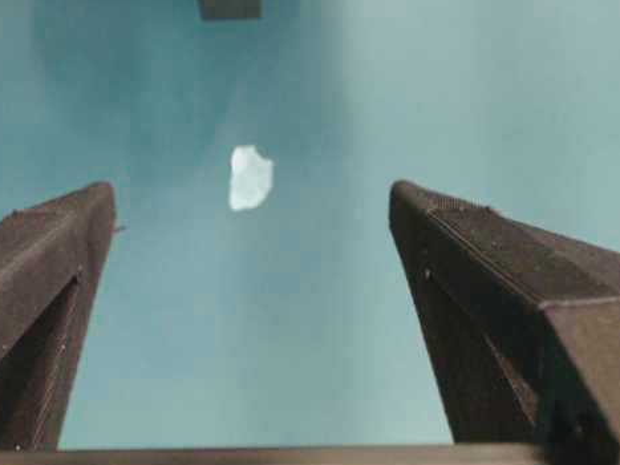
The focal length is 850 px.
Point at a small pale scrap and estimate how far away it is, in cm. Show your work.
Location: (250, 178)
Opposite edges: (251, 145), (251, 209)
Size in the image = 209 - 145 = 64 px
Actual size: about 1.8 cm
Depth = focal length * actual size / size in the image = 850 * 1.8 / 64 = 23.9 cm
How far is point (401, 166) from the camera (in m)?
0.242
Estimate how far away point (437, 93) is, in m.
0.244
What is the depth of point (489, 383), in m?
0.130
